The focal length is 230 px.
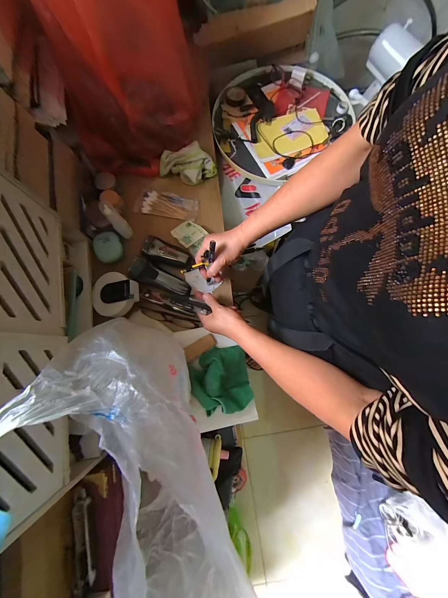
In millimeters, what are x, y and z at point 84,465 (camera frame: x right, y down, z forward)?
(-244, 291, 410)

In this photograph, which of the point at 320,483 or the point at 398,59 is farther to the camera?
the point at 320,483

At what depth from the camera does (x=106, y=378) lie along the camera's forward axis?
10.85 inches

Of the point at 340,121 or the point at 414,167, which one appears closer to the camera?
the point at 414,167

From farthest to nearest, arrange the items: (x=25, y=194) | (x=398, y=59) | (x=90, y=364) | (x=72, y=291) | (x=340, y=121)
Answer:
(x=398, y=59) > (x=340, y=121) > (x=72, y=291) > (x=25, y=194) > (x=90, y=364)

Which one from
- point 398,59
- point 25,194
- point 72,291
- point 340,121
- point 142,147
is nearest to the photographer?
point 25,194

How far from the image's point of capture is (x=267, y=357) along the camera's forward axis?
0.38 m

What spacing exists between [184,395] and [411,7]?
1.43 m

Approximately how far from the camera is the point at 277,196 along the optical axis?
0.39m

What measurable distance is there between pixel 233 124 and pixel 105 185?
1.298ft

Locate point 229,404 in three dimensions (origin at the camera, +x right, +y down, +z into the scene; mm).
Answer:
(11, 203, 454)

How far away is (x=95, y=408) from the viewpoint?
24.7 cm

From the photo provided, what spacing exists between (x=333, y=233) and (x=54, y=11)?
528mm

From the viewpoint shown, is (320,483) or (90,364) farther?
(320,483)

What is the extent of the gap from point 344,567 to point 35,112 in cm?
197.8

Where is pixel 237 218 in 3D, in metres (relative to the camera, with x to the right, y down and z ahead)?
(0.039, -0.224, 0.652)

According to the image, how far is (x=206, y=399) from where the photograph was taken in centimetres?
44.2

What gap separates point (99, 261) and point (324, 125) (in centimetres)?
69.4

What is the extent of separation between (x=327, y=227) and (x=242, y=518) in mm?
1435

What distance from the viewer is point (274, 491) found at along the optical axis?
46.86 inches

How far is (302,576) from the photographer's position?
1083 millimetres

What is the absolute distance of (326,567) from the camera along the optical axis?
111.1 centimetres

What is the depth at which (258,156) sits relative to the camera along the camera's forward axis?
2.106ft
